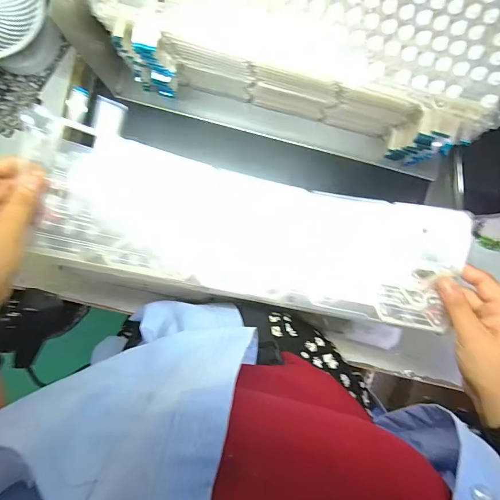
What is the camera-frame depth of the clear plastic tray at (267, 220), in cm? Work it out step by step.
Edges: (22, 154), (464, 263)
Real size parallel to the image plane ≈ 44.8 cm
Apparent size = √((464 - 22)² + (263 - 154)²) = 455 px
Focal length ≈ 350 px
Distance = focal length × real size / apparent size = 350 × 44.8 / 455 = 34.5 cm
